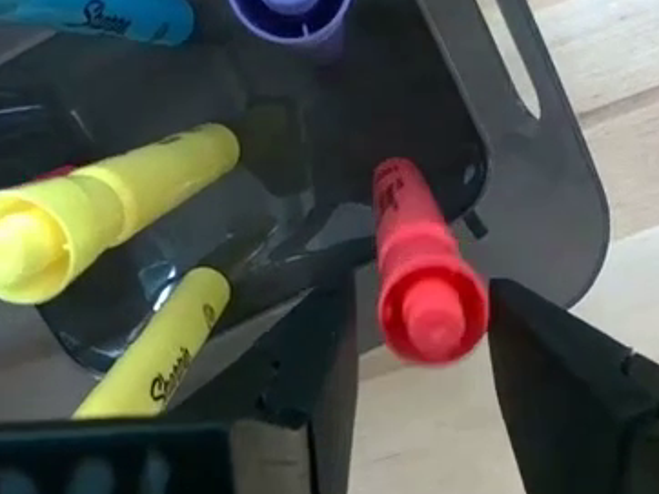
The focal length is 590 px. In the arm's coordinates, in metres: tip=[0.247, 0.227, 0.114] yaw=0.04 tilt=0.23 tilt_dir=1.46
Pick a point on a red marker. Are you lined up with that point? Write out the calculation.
Red marker: pixel (423, 265)
Going straight down, the gripper lands at: (431, 301)
Gap right in the image ~ -0.004 m
Gap up in the image ~ 0.010 m
Image right, in the arm's axes = (cos(yaw), sin(yaw)) = (cos(0.04), sin(0.04)) = (0.999, 0.040)
Image up, in the arm's axes = (-sin(yaw), cos(yaw)) = (-0.040, 0.999)
Move = gap right * image right + gap up * image up = -0.004 * (0.999, 0.040) + 0.010 * (-0.040, 0.999) = (-0.004, 0.010) m
New position = tip + move = (0.247, 0.227) + (-0.004, 0.010) = (0.243, 0.237) m
Length of the move = sqrt((-0.004)**2 + 0.010**2) = 0.011 m
Lined up (within 0.02 m)? 0.011 < 0.02, so yes
